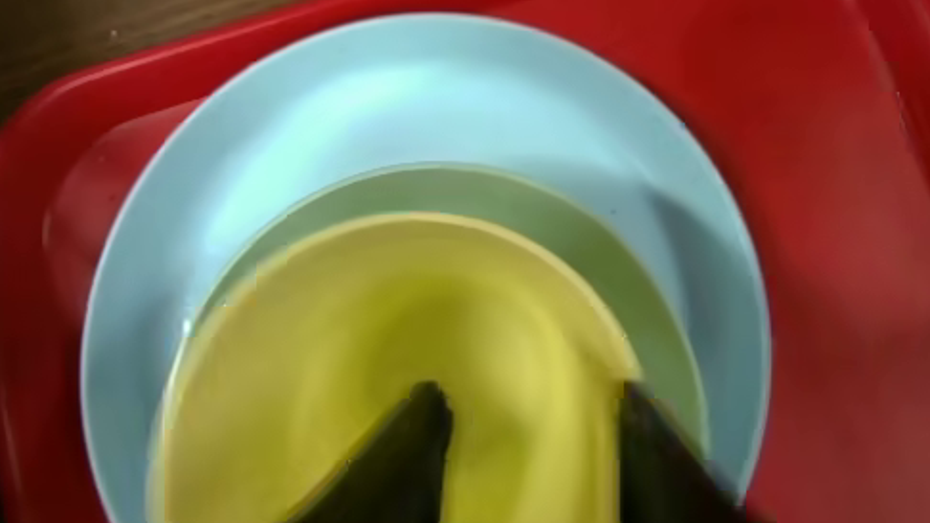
claw alignment to the pale blue plate seen at 437,96:
left by 2.8 centimeters and up by 1.7 centimeters
the pale blue plate seen at 437,96 camera distance:
18.2 centimeters
